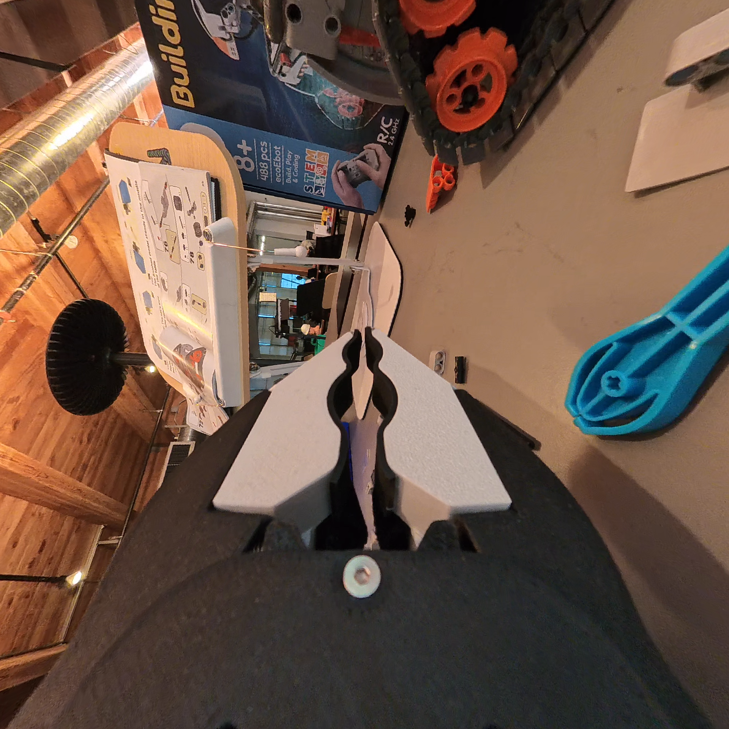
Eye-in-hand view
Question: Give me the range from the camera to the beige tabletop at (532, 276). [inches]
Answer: Estimated at 5.1 inches.

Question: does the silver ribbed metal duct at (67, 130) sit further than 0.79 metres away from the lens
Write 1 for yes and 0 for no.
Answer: 1

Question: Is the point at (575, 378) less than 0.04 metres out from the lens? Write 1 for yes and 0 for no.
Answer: 0

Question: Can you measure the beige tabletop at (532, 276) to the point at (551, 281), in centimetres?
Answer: It's about 1.1 centimetres.

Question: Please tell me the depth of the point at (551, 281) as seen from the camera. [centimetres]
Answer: Roughly 12.1 centimetres from the viewpoint.

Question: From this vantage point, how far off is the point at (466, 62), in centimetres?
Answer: Depth: 12.7 centimetres.

